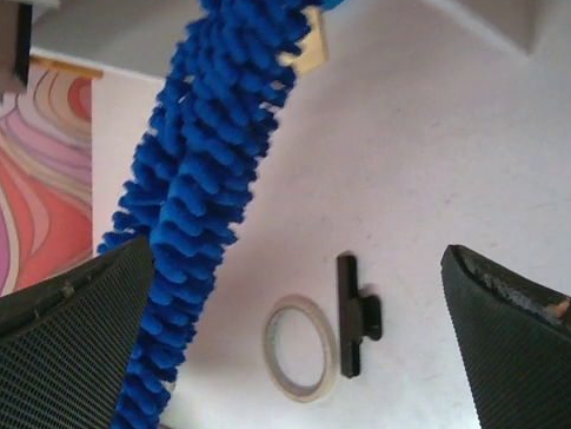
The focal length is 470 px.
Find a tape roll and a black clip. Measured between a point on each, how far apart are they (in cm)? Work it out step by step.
Tape roll: at (304, 394), depth: about 42.4 cm
Black clip: at (358, 310), depth: about 36.9 cm
Gap across the image: about 9.9 cm
Depth gap = 42.4 - 36.9 = 5.5 cm
Straight-line distance = sqrt(gap across the image^2 + depth gap^2) = sqrt(9.9^2 + 5.5^2) = 11.3 cm
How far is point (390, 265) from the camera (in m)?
0.37
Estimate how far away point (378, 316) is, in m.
0.37
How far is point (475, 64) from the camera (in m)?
0.33
